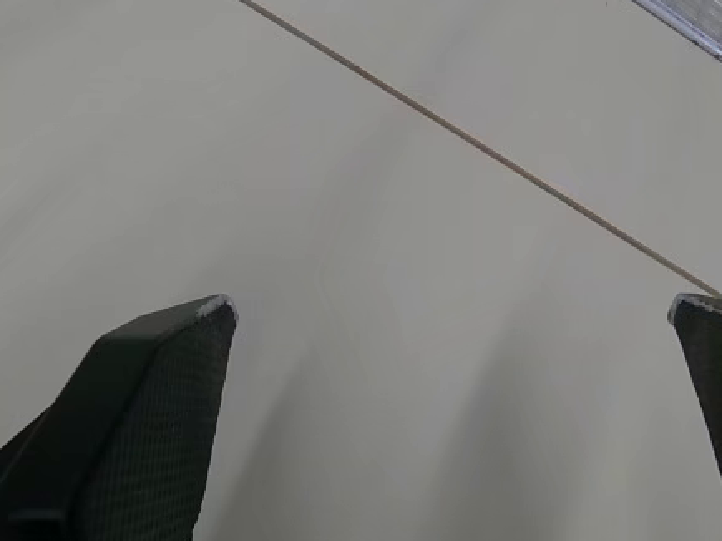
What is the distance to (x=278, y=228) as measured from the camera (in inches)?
7.29

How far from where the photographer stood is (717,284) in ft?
0.737

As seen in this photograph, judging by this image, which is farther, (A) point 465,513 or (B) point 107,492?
(A) point 465,513

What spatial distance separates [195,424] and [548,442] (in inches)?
4.50

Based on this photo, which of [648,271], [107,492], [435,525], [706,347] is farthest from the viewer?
[648,271]

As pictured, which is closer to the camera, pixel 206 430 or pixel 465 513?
pixel 206 430

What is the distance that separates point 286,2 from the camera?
0.235 m

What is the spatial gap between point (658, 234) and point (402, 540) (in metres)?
0.147

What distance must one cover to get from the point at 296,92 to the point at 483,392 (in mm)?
114

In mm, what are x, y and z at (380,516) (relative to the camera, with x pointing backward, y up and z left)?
(-152, -57, -5)

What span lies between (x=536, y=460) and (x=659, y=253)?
10.0 cm

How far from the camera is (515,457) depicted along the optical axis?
6.60 inches

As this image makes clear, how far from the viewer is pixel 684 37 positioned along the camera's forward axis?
0.309 m

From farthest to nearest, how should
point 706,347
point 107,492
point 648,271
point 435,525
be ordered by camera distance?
point 648,271 → point 435,525 → point 706,347 → point 107,492

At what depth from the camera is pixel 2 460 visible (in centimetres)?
6.3

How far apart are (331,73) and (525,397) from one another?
4.97 inches

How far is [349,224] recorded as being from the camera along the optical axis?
194 millimetres

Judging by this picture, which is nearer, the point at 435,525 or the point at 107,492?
the point at 107,492

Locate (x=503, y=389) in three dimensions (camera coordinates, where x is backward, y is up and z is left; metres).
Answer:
(-0.178, -0.033, -0.040)

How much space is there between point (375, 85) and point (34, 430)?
0.185m

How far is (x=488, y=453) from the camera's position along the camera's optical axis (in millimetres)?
167

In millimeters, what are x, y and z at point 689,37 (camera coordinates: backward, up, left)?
(-309, 117, -164)

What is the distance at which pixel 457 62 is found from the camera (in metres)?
0.247
